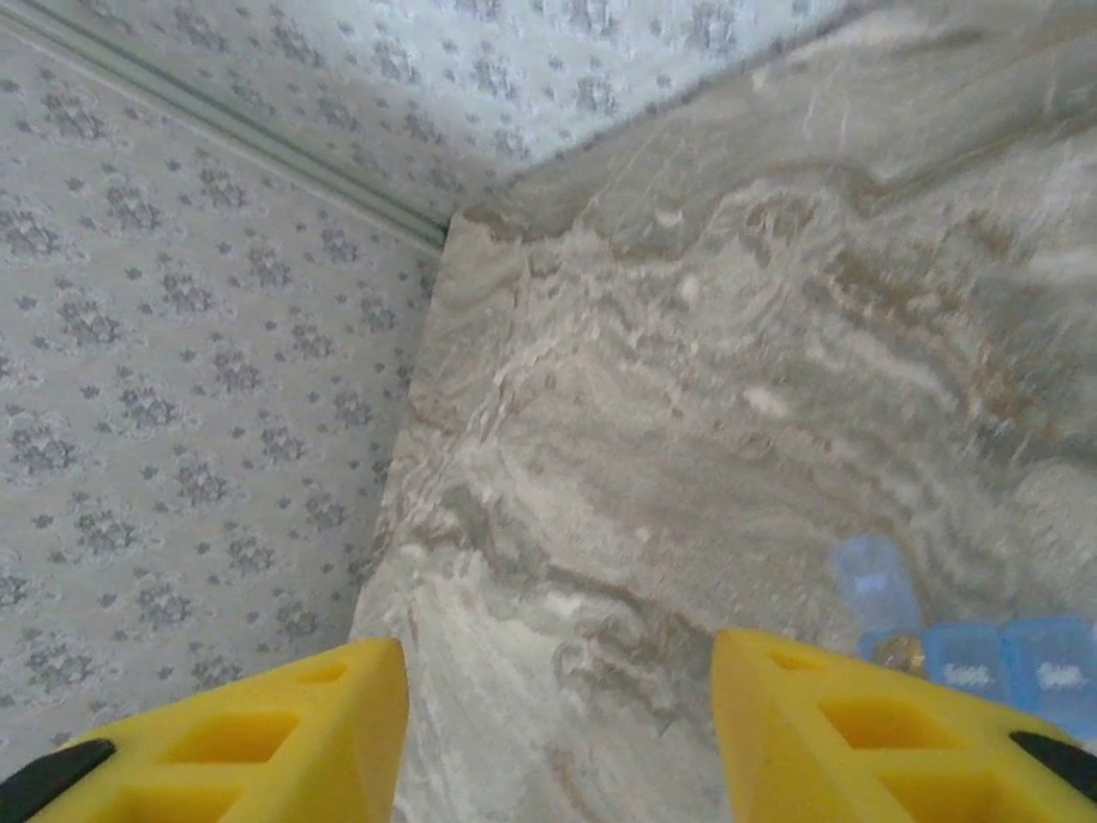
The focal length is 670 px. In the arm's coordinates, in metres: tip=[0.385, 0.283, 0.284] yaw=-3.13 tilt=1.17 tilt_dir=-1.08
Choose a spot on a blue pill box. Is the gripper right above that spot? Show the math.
Blue pill box: pixel (965, 655)
Spot straight below the gripper: (1080, 737)
Gap right in the picture: about -0.023 m
Gap up in the picture: about 0.030 m
Picture right, in the arm's axes = (cos(yaw), sin(yaw)) = (cos(-3.13), sin(-3.13)) = (-1.000, -0.012)
Picture up, in the arm's axes = (-sin(yaw), cos(yaw)) = (0.012, -1.000)
Move = gap right * picture right + gap up * picture up = -0.023 * (-1.000, -0.012) + 0.030 * (0.012, -1.000) = (0.023, -0.030) m
New position = tip + move = (0.385, 0.283) + (0.023, -0.030) = (0.408, 0.253) m
Distance to move = sqrt(0.023^2 + (-0.030)^2) = 0.038 m
Lined up (within 0.02 m)? 0.038 >= 0.02, so no
